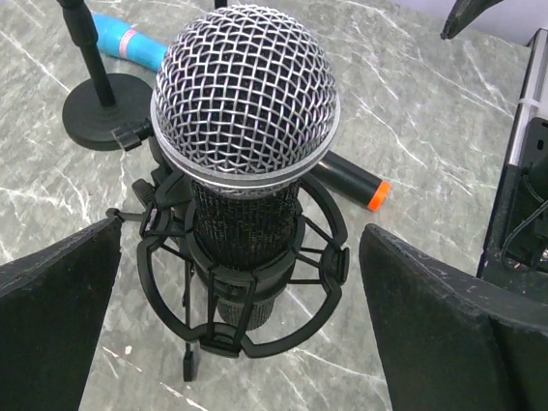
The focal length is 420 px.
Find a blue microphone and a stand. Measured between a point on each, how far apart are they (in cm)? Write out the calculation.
Blue microphone: pixel (125, 44), depth: about 51.2 cm
Stand: pixel (107, 102), depth: about 47.2 cm
Offset across the image: about 7.9 cm
Depth offset = 51.2 - 47.2 = 4.0 cm
Distance = sqrt(offset across the image^2 + depth offset^2) = sqrt(7.9^2 + 4.0^2) = 8.9 cm
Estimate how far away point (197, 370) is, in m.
0.351
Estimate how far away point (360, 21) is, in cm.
60.4
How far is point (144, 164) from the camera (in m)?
0.460
